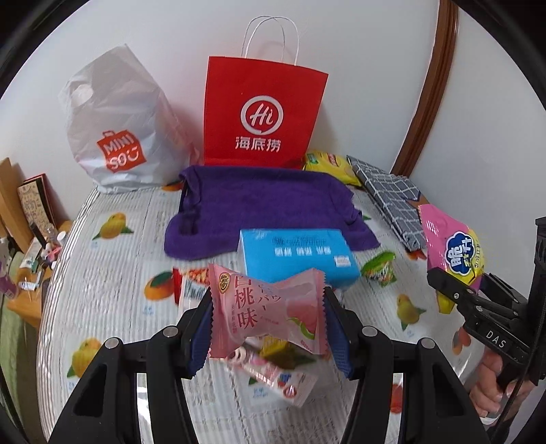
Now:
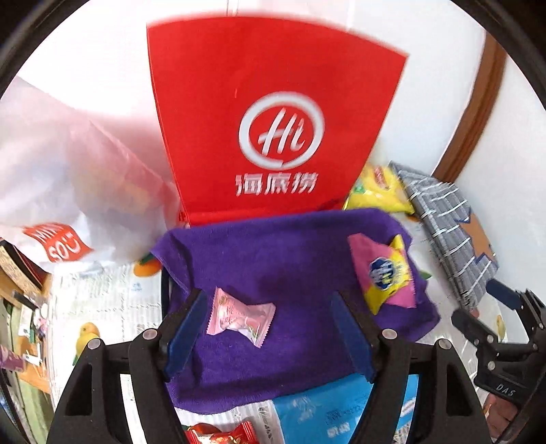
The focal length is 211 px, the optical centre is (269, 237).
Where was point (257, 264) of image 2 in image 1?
[242, 191]
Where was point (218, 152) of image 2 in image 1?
[230, 121]
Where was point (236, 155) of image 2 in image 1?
[238, 124]
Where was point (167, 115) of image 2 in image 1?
[210, 99]
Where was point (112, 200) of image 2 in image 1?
[169, 135]
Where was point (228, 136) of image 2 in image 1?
[235, 114]
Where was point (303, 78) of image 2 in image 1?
[272, 89]
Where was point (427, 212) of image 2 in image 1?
[367, 180]
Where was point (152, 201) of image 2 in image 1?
[185, 147]
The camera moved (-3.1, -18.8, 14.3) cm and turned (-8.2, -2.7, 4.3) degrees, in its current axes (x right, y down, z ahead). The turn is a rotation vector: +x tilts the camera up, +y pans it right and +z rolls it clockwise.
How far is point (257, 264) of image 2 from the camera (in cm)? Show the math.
Same point in image 1: (242, 191)
Lens distortion: small
Corrected for the turn = (242, 191) rotated by (8.2, 2.7, -4.3) degrees = (246, 160)
Disparity in y = 160 - 264 = -104 px
Pixels from centre = 160 - 237 = -77 px
Depth = (focal length * move down - pixels from centre * move ahead) / disparity = (211 * (-18.8) - (-77) * 14.3) / (-104) = (-3966.8 - (-1101.1)) / (-104) = -2865.7 / (-104) = 27.6 cm
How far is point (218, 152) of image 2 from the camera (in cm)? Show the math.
Same point in image 1: (230, 121)
Lens distortion: too large to triangulate
Depth by eye: about 18.8 cm
